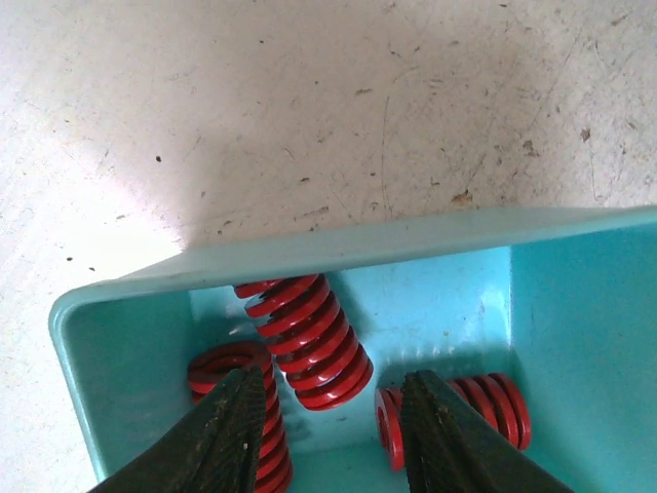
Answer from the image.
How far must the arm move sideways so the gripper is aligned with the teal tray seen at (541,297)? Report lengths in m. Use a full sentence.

The TCP must translate sideways to align with the teal tray seen at (541,297), by 0.075 metres to the right.

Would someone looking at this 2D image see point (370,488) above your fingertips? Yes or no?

No.

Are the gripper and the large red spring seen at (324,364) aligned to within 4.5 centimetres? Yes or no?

yes

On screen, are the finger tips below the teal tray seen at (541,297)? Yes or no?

Yes.

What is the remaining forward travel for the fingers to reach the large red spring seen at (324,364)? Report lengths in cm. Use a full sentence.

The forward offset of the large red spring seen at (324,364) from the gripper's fingertips along the approach axis is 3.0 centimetres.

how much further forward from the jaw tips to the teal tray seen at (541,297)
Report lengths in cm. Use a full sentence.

Measured along the approach axis, the fingertips are short of the teal tray seen at (541,297) by 5.4 centimetres.

